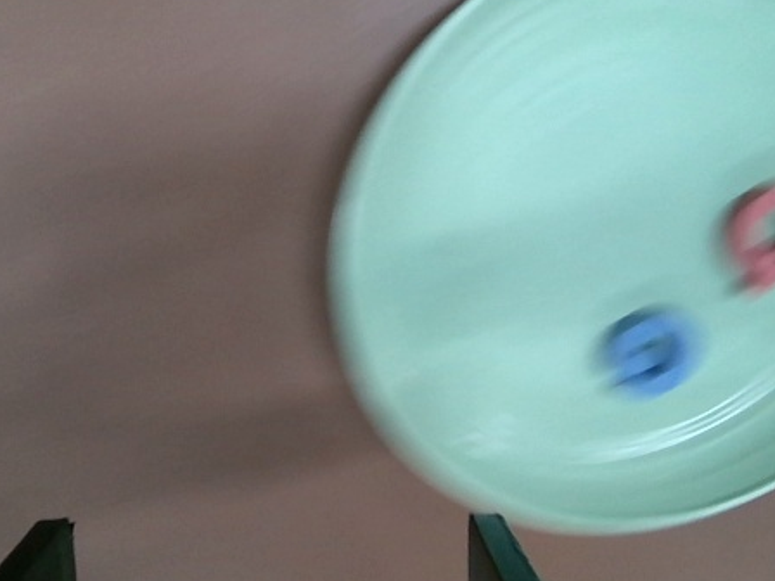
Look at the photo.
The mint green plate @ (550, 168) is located 6 inches from the end effector's fingertips.
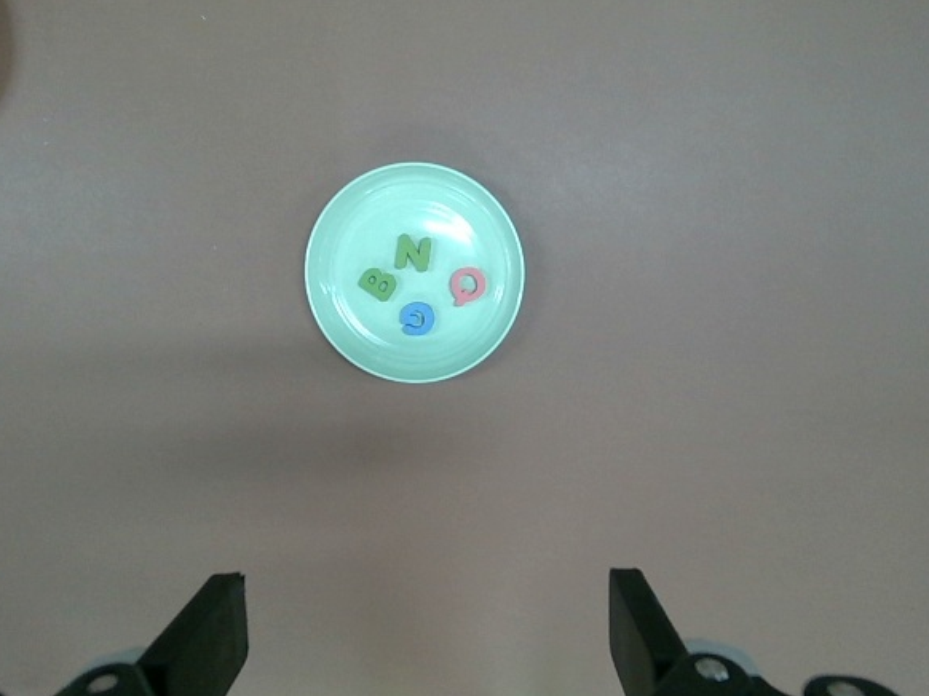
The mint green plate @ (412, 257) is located 17 inches from the end effector's fingertips.
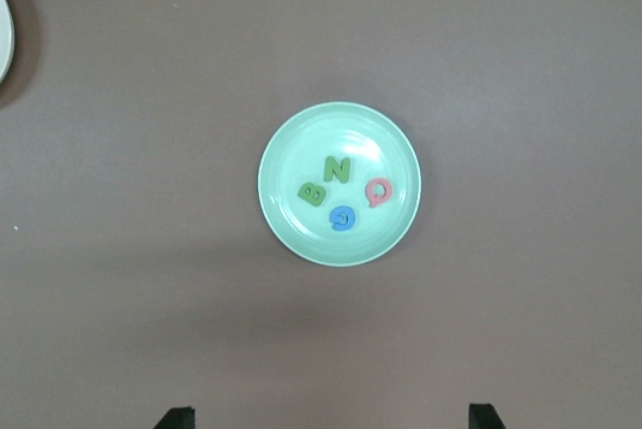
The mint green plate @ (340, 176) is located 17 inches from the end effector's fingertips.
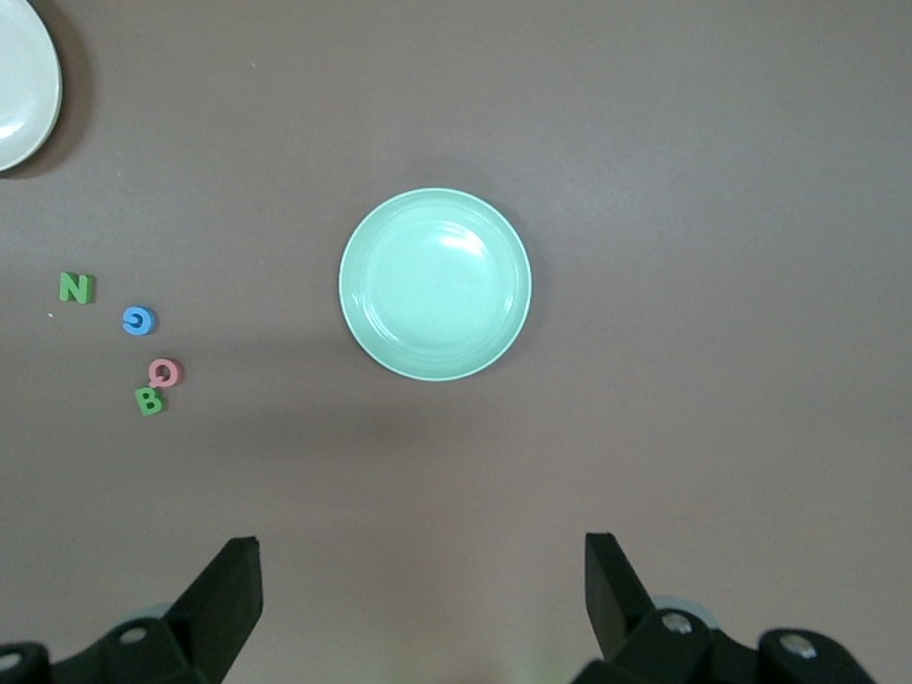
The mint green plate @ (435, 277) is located 17 inches from the end effector's fingertips.
